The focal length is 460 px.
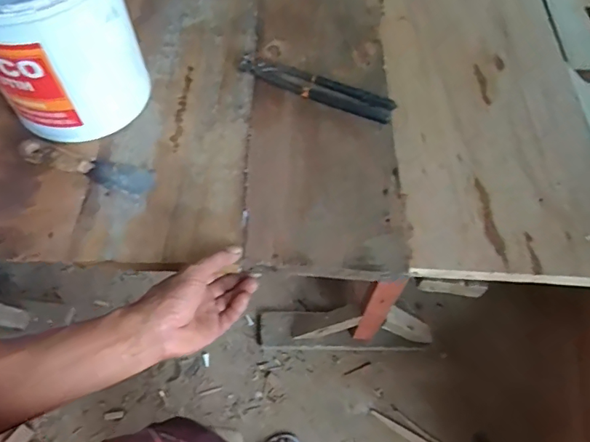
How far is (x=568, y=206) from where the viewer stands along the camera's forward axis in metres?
0.582

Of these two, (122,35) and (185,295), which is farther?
(122,35)

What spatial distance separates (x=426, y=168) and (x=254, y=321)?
944mm

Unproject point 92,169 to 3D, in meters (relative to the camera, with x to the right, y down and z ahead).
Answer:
(-0.245, -0.062, 0.557)

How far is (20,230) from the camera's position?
1.749 feet

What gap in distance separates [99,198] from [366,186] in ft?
1.054

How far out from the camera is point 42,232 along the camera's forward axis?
526mm

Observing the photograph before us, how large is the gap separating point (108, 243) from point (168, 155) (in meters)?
0.136

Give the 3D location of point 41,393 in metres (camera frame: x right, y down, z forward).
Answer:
(-0.215, 0.147, 0.390)

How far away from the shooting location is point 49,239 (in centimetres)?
52.0

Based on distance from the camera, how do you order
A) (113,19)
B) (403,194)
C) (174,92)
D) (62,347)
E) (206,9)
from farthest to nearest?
(206,9) > (174,92) > (403,194) > (113,19) > (62,347)

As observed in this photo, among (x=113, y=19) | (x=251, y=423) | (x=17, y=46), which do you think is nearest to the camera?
(x=17, y=46)

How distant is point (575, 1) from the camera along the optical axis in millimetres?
803

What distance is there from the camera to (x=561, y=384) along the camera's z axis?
4.274ft

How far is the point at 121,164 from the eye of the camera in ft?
1.856

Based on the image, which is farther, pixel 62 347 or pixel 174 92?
pixel 174 92

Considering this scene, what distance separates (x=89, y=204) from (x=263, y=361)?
36.40 inches

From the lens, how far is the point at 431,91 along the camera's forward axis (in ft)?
2.164

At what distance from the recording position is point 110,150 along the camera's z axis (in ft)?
1.896

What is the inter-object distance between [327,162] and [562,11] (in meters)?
0.532

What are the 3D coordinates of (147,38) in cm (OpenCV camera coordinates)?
(-22.2, -27.5, 69.2)

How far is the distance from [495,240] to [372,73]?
29.7cm

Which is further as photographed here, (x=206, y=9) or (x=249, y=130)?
(x=206, y=9)
